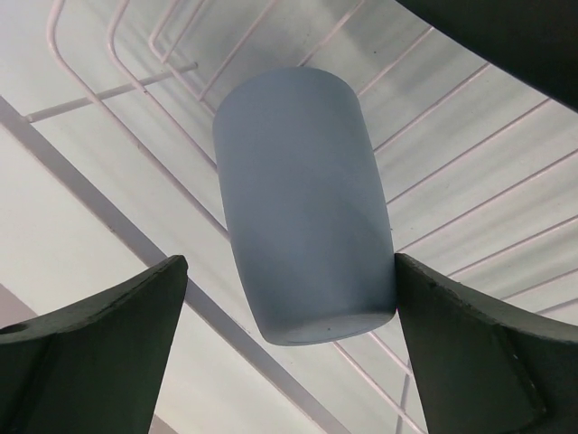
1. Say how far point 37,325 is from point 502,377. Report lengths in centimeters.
roughly 9.9 cm
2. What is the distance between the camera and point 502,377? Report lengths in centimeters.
roughly 7.0 cm
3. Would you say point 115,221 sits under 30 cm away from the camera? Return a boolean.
true
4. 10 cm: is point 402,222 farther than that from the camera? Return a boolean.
true
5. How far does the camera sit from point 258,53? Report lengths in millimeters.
roughly 207 mm
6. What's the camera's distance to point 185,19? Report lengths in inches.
roughly 8.2 in
